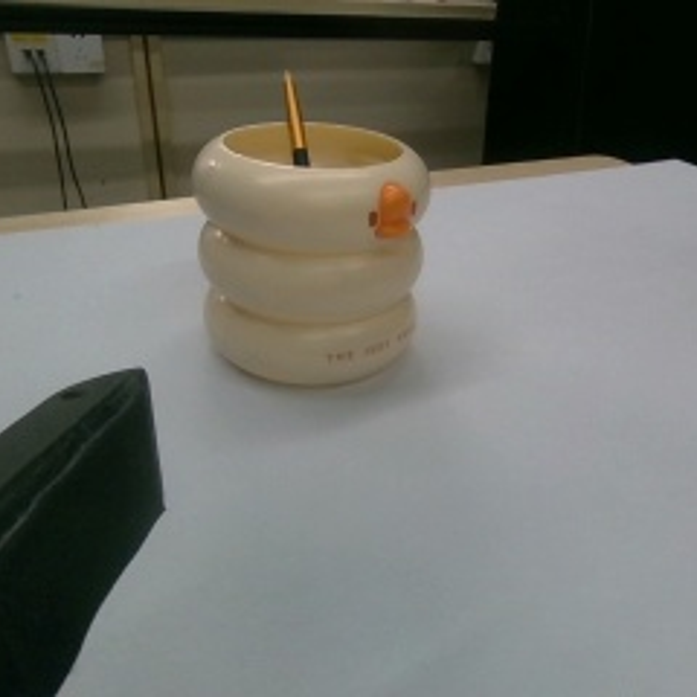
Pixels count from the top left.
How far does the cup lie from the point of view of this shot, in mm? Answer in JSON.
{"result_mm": 246}
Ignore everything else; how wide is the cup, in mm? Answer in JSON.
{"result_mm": 94}
